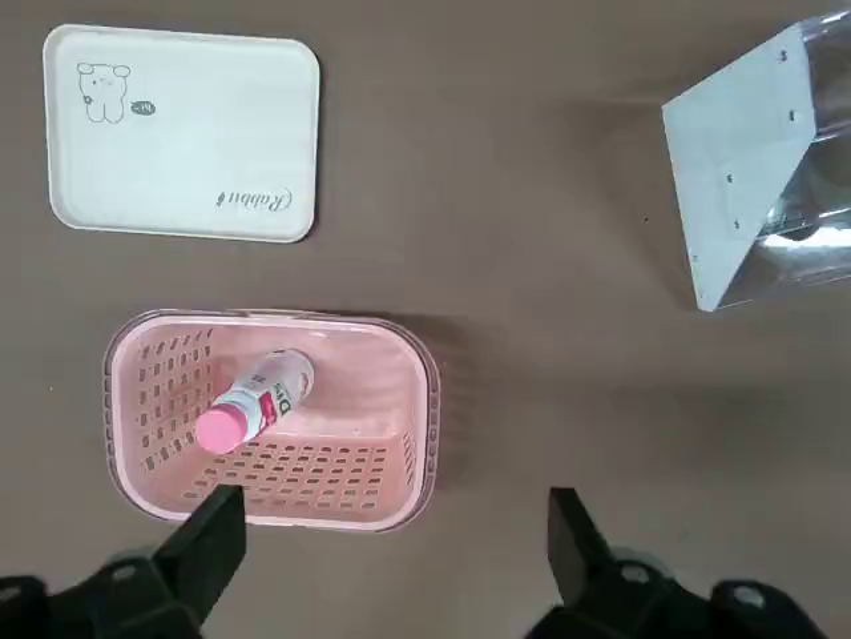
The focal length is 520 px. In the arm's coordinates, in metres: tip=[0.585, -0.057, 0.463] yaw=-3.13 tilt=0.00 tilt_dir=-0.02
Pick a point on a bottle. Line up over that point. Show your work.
Bottle: pixel (253, 401)
Spot straight below the gripper: (428, 320)
Offset right in the picture: about -0.154 m
Offset up in the picture: about -0.052 m
Picture right, in the arm's axes = (cos(yaw), sin(yaw)) = (cos(-3.13), sin(-3.13)) = (-1.000, -0.012)
Picture up, in the arm's axes = (-sin(yaw), cos(yaw)) = (0.012, -1.000)
Move = offset right * picture right + offset up * picture up = -0.154 * (-1.000, -0.012) + (-0.052) * (0.012, -1.000) = (0.153, 0.054) m
New position = tip + move = (0.585, -0.057) + (0.153, 0.054) = (0.738, -0.003) m
Distance to move = sqrt(0.153^2 + 0.054^2) = 0.162 m
Already lined up (within 0.02 m)? 0.162 >= 0.02, so no
